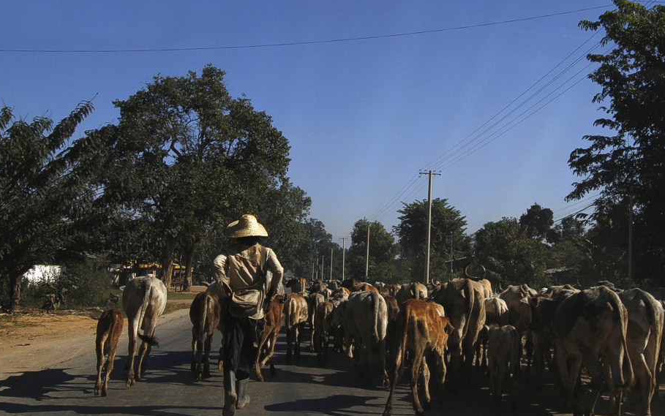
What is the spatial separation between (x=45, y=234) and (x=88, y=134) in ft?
13.5

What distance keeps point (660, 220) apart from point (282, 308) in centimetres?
2041

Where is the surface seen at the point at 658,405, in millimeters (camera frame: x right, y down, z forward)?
(4821, 2918, 8420)

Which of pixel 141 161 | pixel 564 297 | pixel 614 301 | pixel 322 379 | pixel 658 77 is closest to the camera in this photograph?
pixel 614 301

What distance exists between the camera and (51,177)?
20.5 metres

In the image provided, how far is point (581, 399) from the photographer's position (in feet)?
27.2

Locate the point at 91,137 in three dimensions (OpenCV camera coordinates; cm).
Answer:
(-880, -260, 2114)

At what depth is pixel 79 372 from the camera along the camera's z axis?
9580 mm

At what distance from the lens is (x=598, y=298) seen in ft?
21.9

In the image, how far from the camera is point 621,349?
6.53 meters

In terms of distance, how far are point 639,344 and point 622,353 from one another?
1.59ft

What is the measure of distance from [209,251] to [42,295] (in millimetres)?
39552

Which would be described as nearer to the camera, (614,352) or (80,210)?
(614,352)

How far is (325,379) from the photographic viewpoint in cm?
941

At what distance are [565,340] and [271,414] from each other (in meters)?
3.71

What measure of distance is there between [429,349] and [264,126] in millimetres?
31742

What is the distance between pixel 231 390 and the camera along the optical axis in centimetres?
643

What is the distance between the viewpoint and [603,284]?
35.4 feet

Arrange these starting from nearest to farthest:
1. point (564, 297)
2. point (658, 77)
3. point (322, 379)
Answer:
point (564, 297), point (322, 379), point (658, 77)

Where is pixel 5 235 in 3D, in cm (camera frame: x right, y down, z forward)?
(-1154, 95, 2050)

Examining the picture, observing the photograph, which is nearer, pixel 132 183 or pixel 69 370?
pixel 69 370

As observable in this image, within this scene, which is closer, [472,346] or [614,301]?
[614,301]

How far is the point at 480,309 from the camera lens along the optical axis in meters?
9.23
